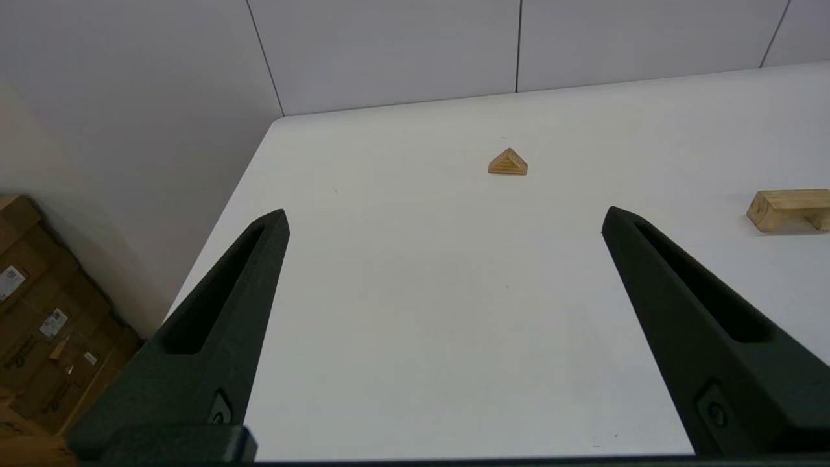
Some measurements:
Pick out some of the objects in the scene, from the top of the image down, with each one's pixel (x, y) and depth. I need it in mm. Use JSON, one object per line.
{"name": "wooden triangle block", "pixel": [508, 162], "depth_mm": 516}
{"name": "wooden bridge block", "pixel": [768, 210], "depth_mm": 391}
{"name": "brown cardboard box", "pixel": [17, 215], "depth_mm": 866}
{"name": "brown cardboard box", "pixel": [23, 263], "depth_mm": 880}
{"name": "brown cardboard box", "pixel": [46, 288], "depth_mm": 931}
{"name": "brown cardboard box", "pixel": [113, 364], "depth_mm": 1137}
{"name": "brown cardboard box", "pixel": [50, 398], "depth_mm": 941}

